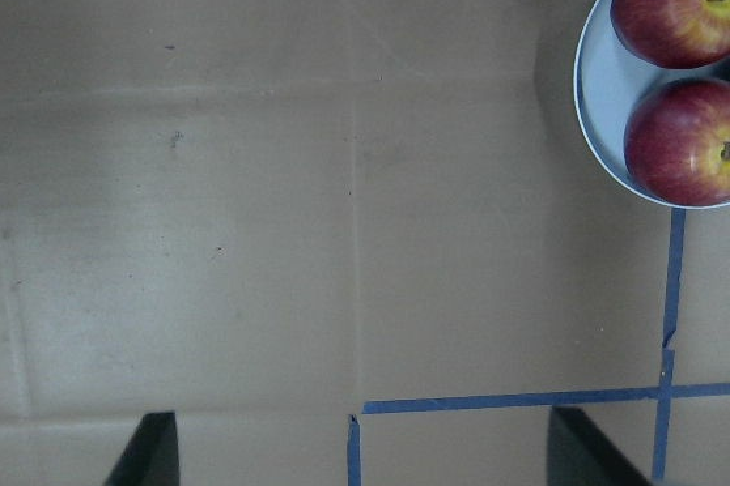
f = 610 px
Still short of the plate located at <612, 80> after the jaws advance 7.4 inches straight ahead? Yes or no?
yes
Which way should the end effector shift to line up with the apple located at <670, 3>, left or right?
right
Is the plate located at <612, 80> right of the gripper or left of it?
right
Going 3 inches along the direction the fingers point: short of the apple located at <670, 3> still? Yes or no?
yes
